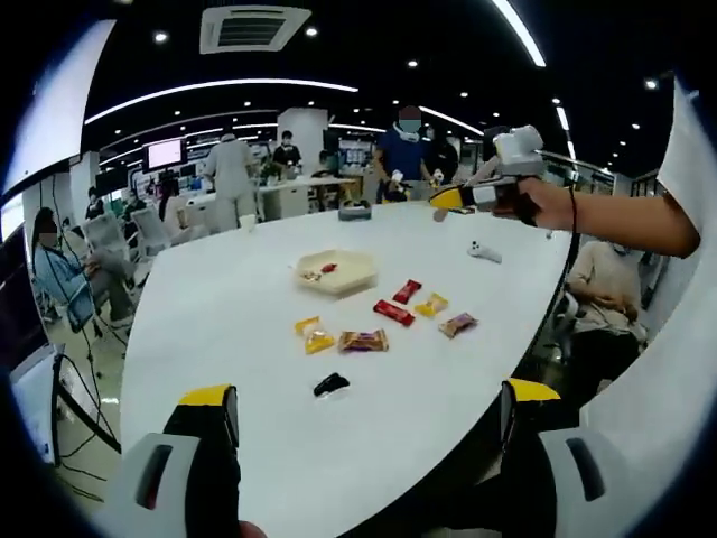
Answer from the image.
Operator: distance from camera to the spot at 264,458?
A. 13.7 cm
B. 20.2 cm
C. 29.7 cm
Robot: B
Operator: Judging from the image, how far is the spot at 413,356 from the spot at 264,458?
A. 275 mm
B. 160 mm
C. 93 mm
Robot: A
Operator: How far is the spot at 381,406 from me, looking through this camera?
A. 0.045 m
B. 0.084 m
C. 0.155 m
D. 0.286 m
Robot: D
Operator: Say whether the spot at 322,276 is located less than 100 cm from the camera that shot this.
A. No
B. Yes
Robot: B
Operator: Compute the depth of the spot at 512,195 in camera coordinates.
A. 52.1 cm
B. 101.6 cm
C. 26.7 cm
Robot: C
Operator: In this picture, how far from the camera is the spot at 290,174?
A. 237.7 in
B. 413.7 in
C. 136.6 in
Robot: C
